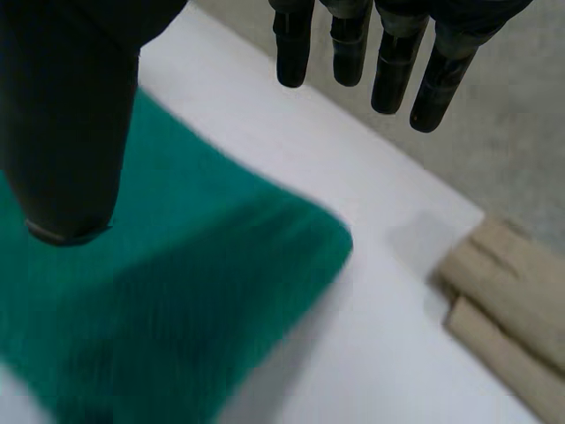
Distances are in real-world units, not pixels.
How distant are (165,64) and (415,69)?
17.46 inches

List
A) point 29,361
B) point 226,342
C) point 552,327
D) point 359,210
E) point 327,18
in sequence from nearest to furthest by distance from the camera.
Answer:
point 29,361 < point 226,342 < point 552,327 < point 359,210 < point 327,18

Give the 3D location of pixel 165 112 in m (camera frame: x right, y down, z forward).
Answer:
(-0.109, -0.093, 0.333)

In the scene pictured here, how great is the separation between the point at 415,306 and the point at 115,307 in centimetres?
23.7

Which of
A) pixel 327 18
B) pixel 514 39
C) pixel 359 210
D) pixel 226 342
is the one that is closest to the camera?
pixel 226 342

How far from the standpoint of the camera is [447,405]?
0.229 metres

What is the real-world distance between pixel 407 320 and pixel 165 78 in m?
0.363

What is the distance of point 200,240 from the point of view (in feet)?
0.773

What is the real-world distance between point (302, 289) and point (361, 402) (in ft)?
0.259

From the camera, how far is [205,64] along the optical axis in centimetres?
51.3

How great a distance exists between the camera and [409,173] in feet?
1.948

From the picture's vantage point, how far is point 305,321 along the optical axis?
228 millimetres

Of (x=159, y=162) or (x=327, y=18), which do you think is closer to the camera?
(x=159, y=162)

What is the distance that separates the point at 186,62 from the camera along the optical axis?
484mm

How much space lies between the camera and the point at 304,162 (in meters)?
0.412

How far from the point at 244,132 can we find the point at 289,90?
10.45 inches

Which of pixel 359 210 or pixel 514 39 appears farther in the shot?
pixel 514 39

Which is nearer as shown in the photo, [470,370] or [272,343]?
[272,343]

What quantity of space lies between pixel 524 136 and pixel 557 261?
11.76 inches

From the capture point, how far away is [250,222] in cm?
27.3

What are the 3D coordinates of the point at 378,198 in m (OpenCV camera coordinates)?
(0.124, -0.014, 0.437)

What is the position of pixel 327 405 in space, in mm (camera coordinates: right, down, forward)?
(27, 108, 191)

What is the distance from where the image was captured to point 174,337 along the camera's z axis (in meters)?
0.178
